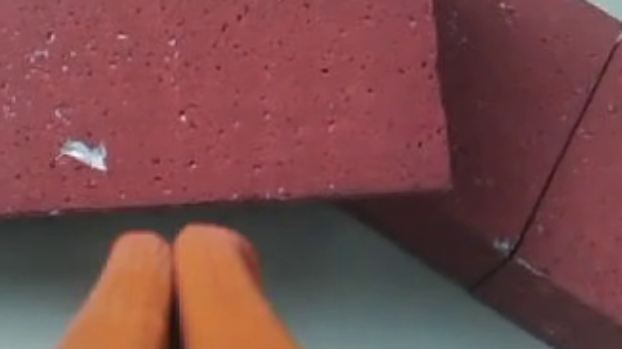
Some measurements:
- For alignment with the red brick seen at (237, 39), would you move the gripper left or right?
- Right, no doubt.
- Let me know the depth of the red brick seen at (237, 39). Give it in centimeters.
- About 31.8 cm.
